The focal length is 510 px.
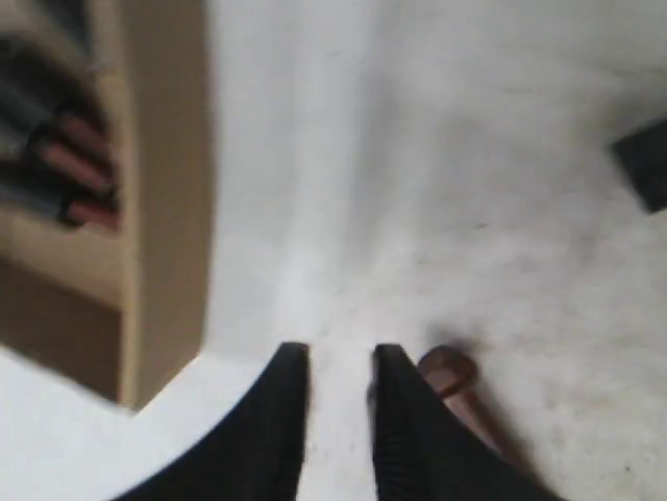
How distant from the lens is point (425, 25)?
0.126 meters

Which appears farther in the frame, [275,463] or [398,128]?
[398,128]

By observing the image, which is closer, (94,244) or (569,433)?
(569,433)

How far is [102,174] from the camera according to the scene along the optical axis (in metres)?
0.178

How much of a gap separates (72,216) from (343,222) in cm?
10.1

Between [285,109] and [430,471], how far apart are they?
0.108m

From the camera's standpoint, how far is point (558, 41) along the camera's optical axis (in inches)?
4.60

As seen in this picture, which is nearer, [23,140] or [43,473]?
[23,140]

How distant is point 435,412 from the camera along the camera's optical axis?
8.3 cm

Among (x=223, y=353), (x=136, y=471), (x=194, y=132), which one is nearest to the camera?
(x=194, y=132)

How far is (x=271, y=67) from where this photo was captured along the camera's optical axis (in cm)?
14.5

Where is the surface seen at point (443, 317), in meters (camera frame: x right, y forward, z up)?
(0.032, 0.154, -0.027)

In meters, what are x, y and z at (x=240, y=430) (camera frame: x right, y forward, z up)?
(-0.014, 0.077, -0.030)

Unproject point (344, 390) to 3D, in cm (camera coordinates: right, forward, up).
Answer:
(0.3, 17.8, -5.6)

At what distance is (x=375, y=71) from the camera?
0.442ft

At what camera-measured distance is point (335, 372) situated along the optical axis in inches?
6.97

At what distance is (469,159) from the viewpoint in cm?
13.4

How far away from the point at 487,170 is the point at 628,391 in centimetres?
7.2

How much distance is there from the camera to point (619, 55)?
0.372ft

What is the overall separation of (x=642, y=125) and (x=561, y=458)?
0.100 metres

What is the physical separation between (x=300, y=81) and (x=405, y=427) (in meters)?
0.097

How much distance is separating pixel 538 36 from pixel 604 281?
0.207 ft

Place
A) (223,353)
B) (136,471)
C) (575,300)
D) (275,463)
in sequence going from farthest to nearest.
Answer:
(136,471) > (223,353) > (575,300) > (275,463)
